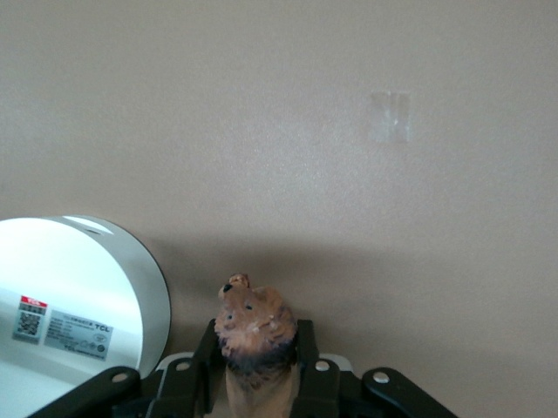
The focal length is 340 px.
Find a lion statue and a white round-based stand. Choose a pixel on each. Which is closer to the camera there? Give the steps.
Lion statue: pixel (253, 322), depth: about 13.2 cm
White round-based stand: pixel (78, 295), depth: about 17.2 cm
Depths: 13.2 < 17.2
Closer to the camera: lion statue
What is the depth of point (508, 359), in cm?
19.5
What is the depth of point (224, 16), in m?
0.198
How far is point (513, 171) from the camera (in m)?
0.193
